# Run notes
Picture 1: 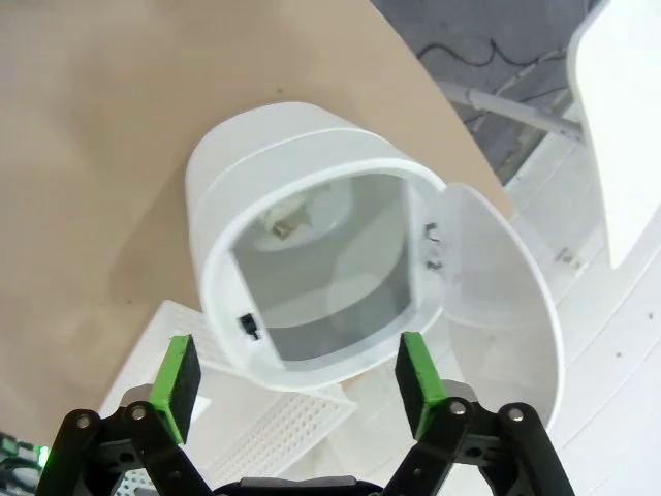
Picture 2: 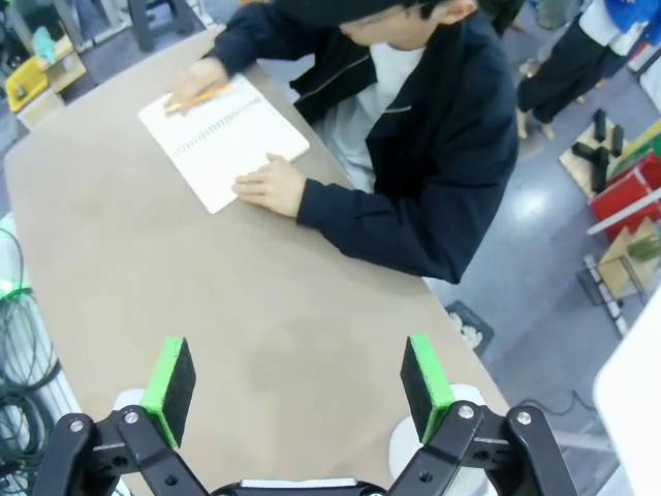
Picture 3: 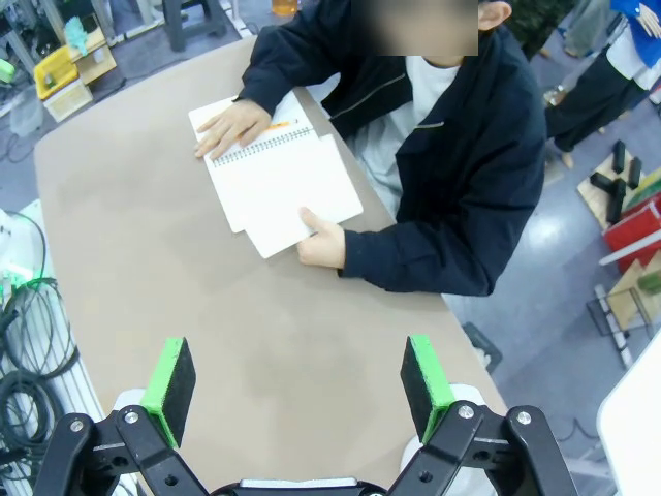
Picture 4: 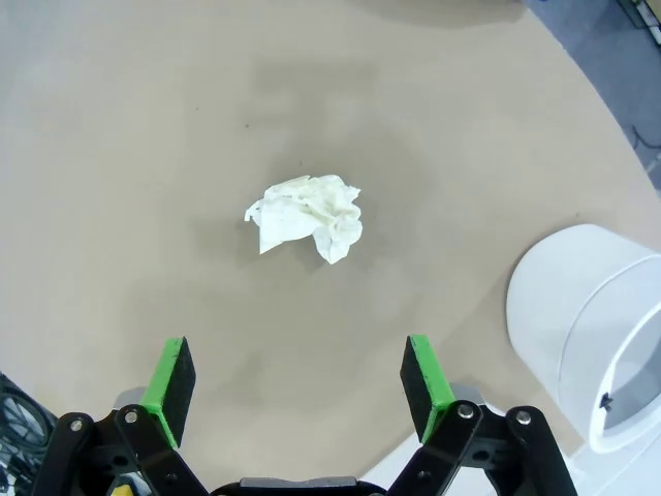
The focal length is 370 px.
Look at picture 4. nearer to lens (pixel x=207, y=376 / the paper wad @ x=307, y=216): The paper wad @ x=307, y=216.
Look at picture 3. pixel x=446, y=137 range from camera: 23.6 inches.
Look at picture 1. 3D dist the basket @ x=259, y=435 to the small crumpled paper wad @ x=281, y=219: 11.4 inches.
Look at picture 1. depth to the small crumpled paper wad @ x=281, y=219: 11.2 inches.
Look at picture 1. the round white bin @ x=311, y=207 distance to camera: 11.5 inches.
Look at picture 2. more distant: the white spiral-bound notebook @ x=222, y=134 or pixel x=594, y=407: Pixel x=594, y=407.
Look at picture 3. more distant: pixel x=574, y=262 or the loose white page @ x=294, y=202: Pixel x=574, y=262.
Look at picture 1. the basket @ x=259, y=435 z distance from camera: 16.7 inches.
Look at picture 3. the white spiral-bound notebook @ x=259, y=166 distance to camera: 25.7 inches.
